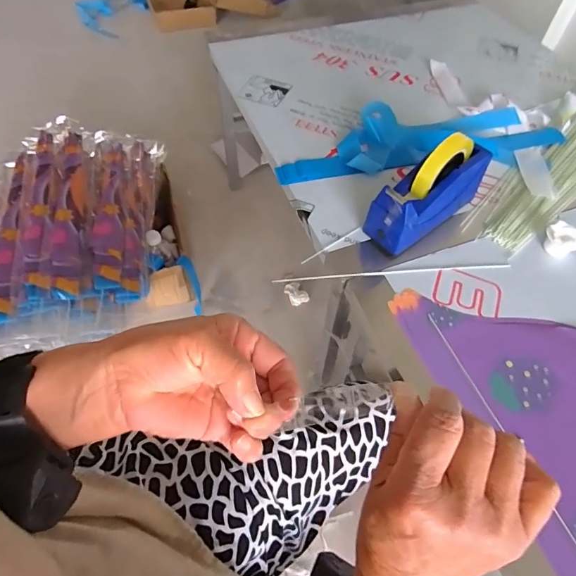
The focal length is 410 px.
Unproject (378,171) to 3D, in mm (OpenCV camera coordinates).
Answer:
(158, -203, 714)

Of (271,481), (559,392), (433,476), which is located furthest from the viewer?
(559,392)

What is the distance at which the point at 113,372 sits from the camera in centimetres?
23.0

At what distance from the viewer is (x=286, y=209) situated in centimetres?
129.1

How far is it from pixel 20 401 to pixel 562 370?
1.895 feet

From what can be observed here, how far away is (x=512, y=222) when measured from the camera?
2.139 ft

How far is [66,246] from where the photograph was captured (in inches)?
31.75

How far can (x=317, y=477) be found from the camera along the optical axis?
413 millimetres

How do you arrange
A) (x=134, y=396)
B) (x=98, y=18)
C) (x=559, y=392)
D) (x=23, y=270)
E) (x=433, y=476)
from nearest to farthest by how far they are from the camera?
1. (x=433, y=476)
2. (x=134, y=396)
3. (x=559, y=392)
4. (x=23, y=270)
5. (x=98, y=18)

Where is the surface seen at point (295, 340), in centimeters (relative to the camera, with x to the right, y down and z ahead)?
(2.0, 14.0, 109.5)

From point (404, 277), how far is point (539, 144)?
1.468 ft

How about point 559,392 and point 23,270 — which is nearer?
point 559,392

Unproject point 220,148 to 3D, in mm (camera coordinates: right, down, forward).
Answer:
(-230, -481, 1423)

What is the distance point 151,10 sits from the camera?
6.109 feet

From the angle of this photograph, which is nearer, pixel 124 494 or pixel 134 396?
pixel 134 396

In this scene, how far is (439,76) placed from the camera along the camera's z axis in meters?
0.897

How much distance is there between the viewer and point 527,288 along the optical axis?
589 mm

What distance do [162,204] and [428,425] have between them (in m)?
1.049

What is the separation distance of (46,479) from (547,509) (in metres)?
0.258

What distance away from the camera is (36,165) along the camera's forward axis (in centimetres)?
92.7

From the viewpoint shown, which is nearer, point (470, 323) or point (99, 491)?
point (99, 491)

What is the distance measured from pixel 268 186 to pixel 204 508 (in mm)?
1109

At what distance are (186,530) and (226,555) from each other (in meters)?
0.043
